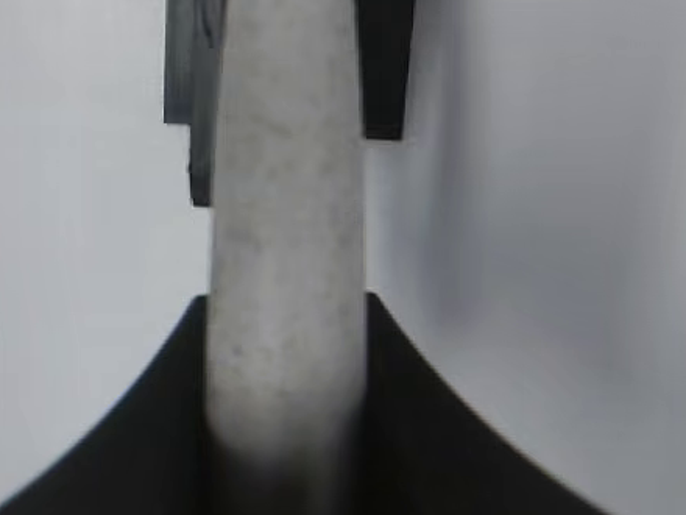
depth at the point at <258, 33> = 8 cm
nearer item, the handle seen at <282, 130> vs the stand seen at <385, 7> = the handle
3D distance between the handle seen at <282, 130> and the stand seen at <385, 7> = 17 cm
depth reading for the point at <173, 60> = 24 cm
